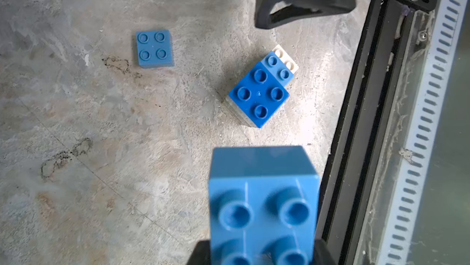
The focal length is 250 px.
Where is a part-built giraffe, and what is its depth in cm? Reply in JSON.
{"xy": [259, 91], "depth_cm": 26.3}
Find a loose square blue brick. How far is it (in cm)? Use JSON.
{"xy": [155, 48], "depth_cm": 25.3}
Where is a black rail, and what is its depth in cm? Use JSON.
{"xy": [366, 97], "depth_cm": 31.0}
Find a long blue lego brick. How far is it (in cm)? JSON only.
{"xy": [263, 210], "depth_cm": 6.7}
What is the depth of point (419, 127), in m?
0.318
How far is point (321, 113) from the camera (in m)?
0.301
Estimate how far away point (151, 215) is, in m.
0.266
